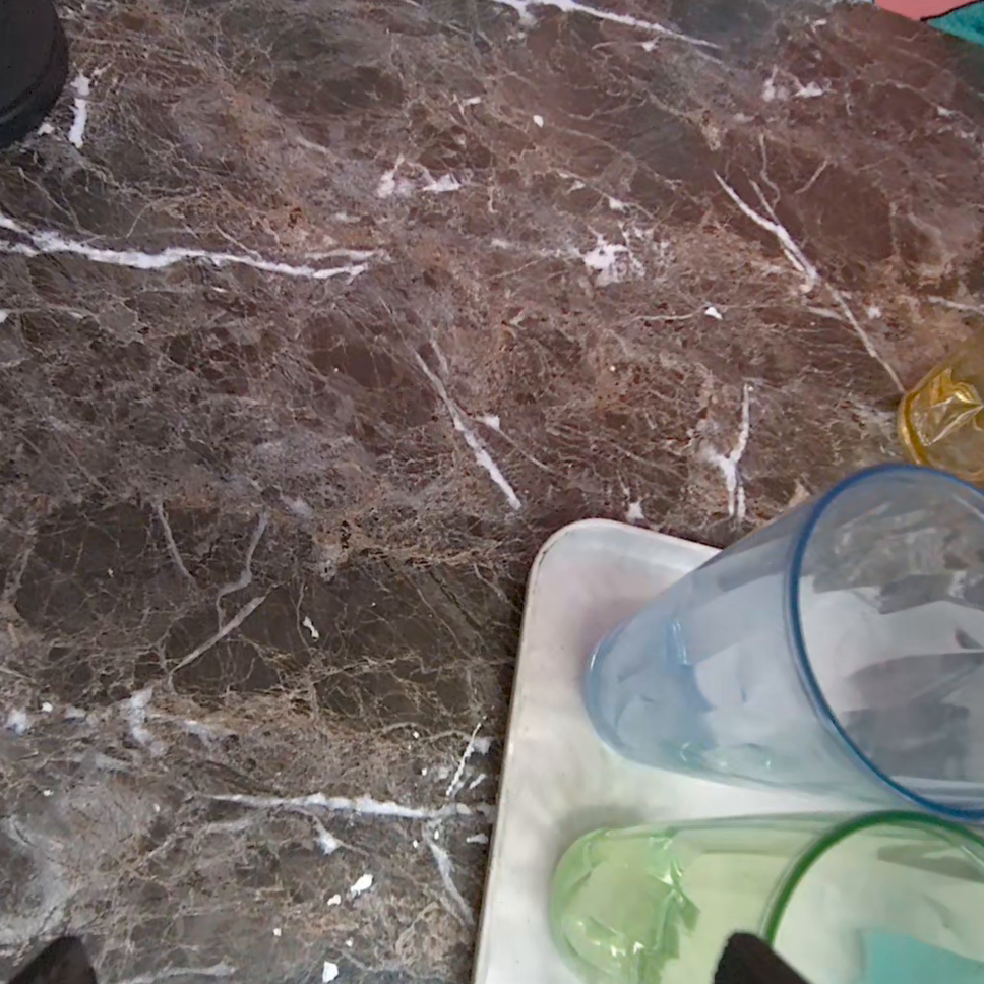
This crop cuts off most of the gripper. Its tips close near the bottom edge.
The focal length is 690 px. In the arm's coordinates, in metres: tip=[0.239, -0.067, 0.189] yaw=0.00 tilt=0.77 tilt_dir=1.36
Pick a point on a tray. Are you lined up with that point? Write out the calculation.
Tray: at (569, 786)
Where the gripper would land if lowered straight down: (307, 860)
Gap right in the picture ≈ 0.106 m
Gap up in the picture ≈ 0.025 m
Picture right, in the arm's axes = (cos(yaw), sin(yaw)) = (cos(0.00), sin(0.00)) = (1.000, 0.000)
Picture up, in the arm's axes = (-sin(yaw), cos(yaw)) = (0.000, 1.000)
Move = gap right × picture right + gap up × picture up = 0.106 × (1.000, 0.000) + 0.025 × (0.000, 1.000) = (0.106, 0.025) m
Goal = tip + move = (0.239, -0.067) + (0.106, 0.025) = (0.345, -0.042) m
Distance to move = √(0.106² + 0.025²) = 0.109 m
Lined up (within 0.02 m)? 0.109 ≥ 0.02, so no
